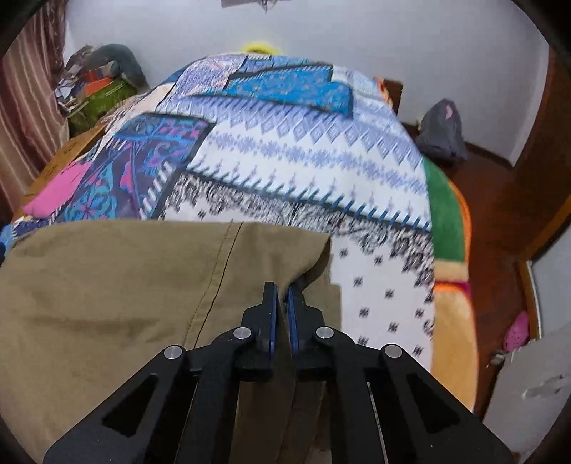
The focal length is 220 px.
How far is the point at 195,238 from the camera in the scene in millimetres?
136

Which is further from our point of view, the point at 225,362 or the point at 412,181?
the point at 412,181

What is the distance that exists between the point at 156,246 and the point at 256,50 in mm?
1397

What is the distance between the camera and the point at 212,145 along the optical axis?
0.20 meters

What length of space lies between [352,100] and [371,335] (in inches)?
10.45

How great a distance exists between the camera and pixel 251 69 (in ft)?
1.34

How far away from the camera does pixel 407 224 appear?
0.16 meters

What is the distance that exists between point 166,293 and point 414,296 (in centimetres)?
16.2

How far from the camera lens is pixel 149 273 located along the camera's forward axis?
0.12 metres

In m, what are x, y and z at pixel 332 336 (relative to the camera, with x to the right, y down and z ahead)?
(0.020, 0.037, 0.074)

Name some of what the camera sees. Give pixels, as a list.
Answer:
- dark wooden floor (500, 199)

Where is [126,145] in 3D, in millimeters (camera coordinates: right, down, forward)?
(-181, -108, 198)

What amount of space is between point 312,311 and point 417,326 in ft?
0.28

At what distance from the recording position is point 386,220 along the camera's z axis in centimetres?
16.1

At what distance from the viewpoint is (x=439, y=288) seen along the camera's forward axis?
0.449 ft

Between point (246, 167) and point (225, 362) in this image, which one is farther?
point (246, 167)

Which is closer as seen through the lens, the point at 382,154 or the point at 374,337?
the point at 374,337

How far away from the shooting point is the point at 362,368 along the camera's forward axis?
2.26 inches
